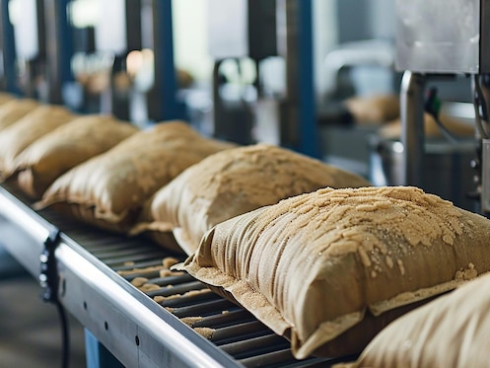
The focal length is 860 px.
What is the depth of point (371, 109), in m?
5.15
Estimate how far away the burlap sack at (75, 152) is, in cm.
251.4
